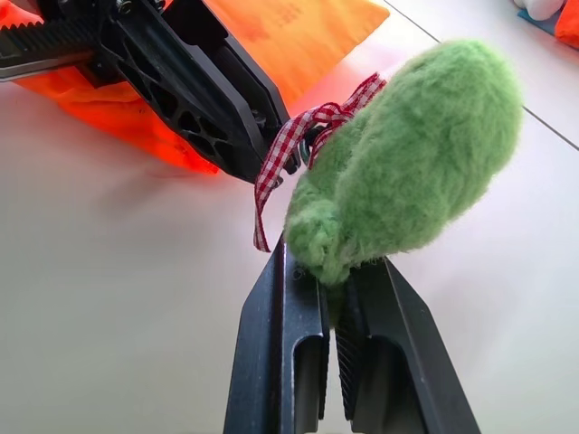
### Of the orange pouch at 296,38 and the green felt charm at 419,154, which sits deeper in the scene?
The orange pouch.

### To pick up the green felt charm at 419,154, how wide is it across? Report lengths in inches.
Approx. 1.9 in.

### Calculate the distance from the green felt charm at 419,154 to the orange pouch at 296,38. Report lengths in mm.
Approx. 179 mm.

